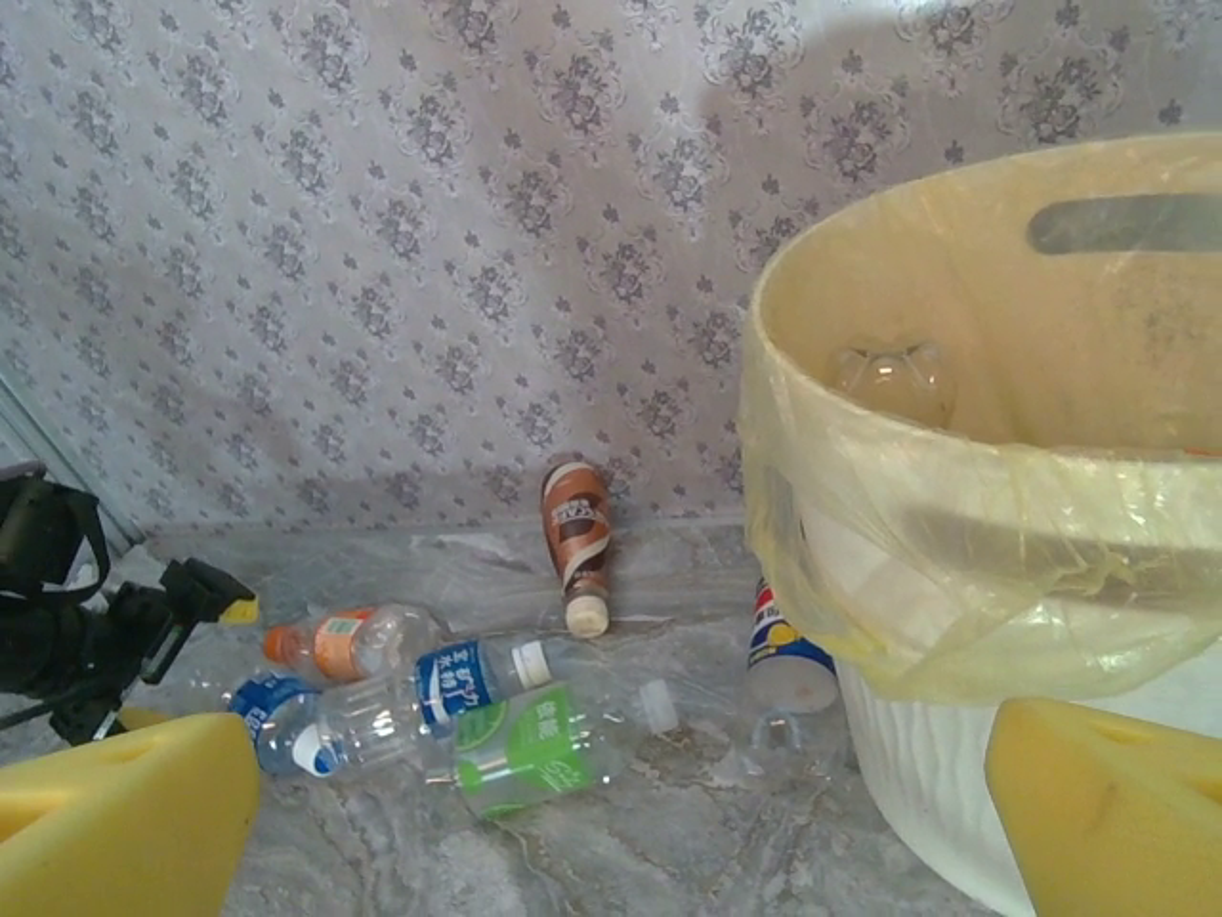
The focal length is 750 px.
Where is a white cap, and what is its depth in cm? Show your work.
Position in the image: (659, 711)
Edge pixels: (650, 683), (666, 730)
Apparent size = sqrt((666 - 650)^2 + (730 - 683)^2) = 50 px
Physical size ≈ 3.1 cm
Distance from the camera = focal length * physical size / apparent size = 750 * 3.1 / 50 = 46.5 cm
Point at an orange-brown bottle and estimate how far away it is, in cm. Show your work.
Position in the image: (575, 491)
Edge pixels: (551, 552), (608, 546)
Apparent size = sqrt((608 - 551)^2 + (552 - 546)^2) = 57 px
Physical size ≈ 4.7 cm
Distance from the camera = focal length * physical size / apparent size = 750 * 4.7 / 57 = 61.8 cm
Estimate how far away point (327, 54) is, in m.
0.525
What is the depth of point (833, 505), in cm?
25.4
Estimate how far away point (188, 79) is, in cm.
56.0
